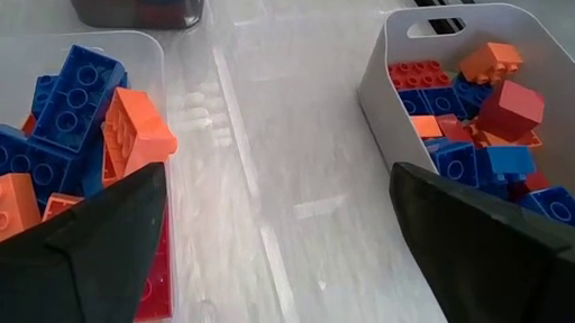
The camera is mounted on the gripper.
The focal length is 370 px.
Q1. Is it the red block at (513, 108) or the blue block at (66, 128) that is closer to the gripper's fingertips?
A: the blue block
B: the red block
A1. A

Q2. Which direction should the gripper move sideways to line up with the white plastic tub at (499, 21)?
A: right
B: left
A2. A

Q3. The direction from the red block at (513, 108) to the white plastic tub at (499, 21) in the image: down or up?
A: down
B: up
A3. B

